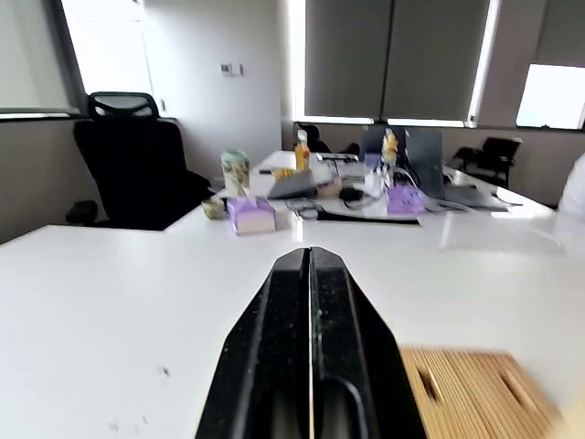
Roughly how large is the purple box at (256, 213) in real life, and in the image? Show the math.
True span ≈ 10.8 cm
Edge pixels: (229, 216), (274, 212)
Span in the image = √((274 − 229)² + (216 − 212)²) = 45 px
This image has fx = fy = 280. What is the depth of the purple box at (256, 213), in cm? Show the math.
Distance = focal length × true span ÷ span in the image = 280 × 10.8 ÷ 45 = 67.2 cm
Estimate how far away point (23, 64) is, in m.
1.263
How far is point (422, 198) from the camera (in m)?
0.842
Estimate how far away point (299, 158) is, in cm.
127.3
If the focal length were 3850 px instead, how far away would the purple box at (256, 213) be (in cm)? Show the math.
Distance = focal length × true span ÷ span in the image = 3850 × 10.8 ÷ 45 = 924.0 cm
